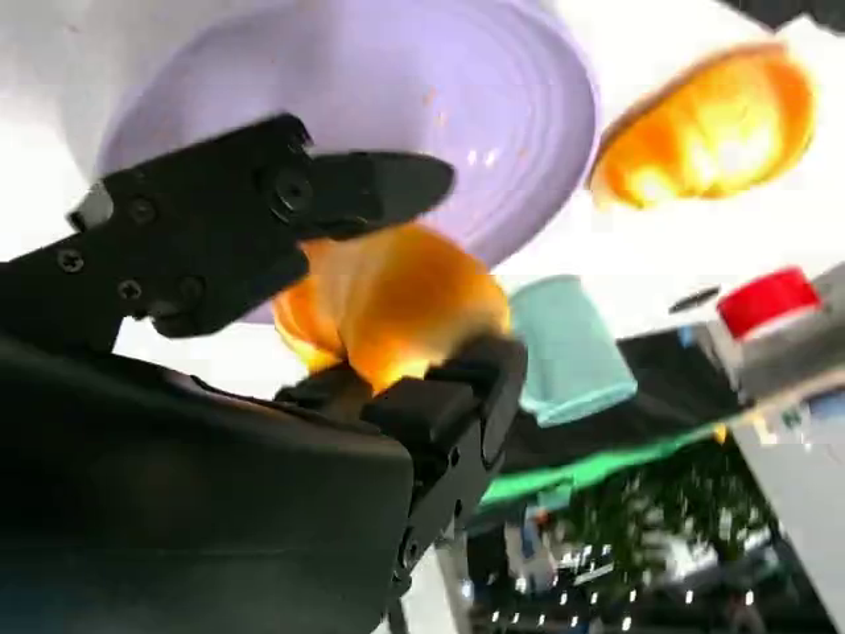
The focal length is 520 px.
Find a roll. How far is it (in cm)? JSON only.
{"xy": [708, 126], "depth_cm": 22.3}
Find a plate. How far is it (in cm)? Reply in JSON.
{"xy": [396, 93], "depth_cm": 18.7}
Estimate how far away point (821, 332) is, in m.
1.68
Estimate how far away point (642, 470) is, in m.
4.03
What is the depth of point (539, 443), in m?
0.85
